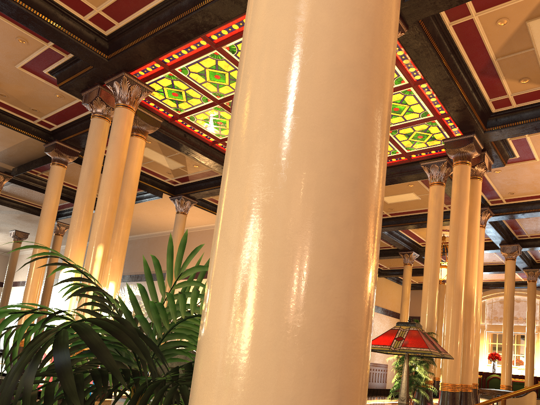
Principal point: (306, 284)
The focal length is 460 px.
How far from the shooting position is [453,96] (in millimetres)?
8071

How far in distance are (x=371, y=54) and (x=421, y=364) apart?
875cm

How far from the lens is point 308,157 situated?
82 cm

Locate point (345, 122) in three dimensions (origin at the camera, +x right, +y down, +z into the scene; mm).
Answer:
(68, -300, 852)

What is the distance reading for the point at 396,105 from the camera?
9013 millimetres

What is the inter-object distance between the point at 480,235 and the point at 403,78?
6407 millimetres

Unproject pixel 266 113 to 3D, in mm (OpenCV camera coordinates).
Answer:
(-79, -320, 859)

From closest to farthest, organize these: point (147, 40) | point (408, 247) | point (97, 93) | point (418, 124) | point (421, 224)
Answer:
point (147, 40), point (97, 93), point (418, 124), point (421, 224), point (408, 247)

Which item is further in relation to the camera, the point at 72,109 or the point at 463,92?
the point at 72,109

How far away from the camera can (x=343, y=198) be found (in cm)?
83

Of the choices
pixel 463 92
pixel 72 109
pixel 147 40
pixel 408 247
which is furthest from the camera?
pixel 408 247

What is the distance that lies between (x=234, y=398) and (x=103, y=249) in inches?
318

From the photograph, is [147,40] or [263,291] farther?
[147,40]

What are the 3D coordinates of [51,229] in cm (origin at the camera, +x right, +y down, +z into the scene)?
(-638, -137, 1144)

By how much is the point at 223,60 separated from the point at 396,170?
5288 millimetres

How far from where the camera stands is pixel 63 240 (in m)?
25.2

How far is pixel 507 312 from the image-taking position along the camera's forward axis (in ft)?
53.0

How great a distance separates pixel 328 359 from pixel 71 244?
29.2ft

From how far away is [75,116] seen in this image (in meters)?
10.8

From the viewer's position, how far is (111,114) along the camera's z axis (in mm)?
9064

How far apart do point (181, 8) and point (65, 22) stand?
210 centimetres

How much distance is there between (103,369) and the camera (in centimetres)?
122

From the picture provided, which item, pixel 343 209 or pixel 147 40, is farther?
pixel 147 40
